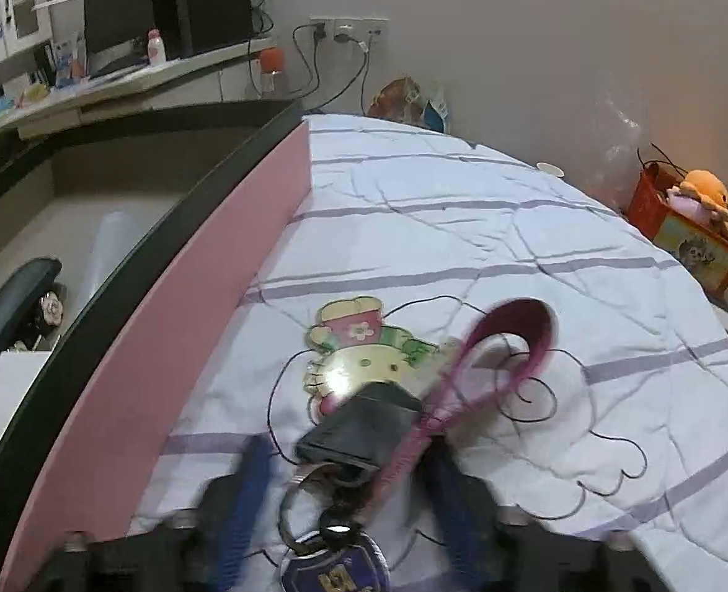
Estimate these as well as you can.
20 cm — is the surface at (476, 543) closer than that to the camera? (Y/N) Y
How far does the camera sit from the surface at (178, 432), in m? 0.117 m
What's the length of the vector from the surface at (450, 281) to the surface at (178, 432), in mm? 131 mm
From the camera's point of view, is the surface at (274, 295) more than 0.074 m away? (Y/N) Y
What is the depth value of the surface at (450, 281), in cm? 17.3 cm
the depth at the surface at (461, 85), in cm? 89.4 cm
